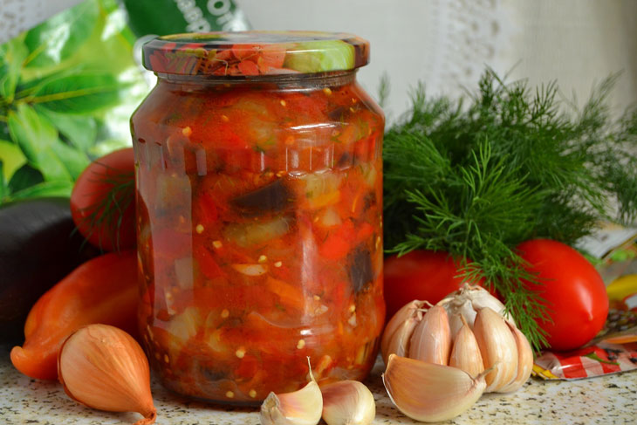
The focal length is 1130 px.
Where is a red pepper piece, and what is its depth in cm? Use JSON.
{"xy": [339, 242], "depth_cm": 42.2}
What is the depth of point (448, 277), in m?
0.476
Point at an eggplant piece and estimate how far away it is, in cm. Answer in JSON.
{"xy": [264, 200], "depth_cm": 40.5}
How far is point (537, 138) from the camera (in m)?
0.495
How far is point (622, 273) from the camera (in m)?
0.578
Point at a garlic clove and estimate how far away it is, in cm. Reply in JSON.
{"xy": [496, 348], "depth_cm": 42.9}
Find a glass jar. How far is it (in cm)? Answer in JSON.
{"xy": [259, 212], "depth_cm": 40.6}
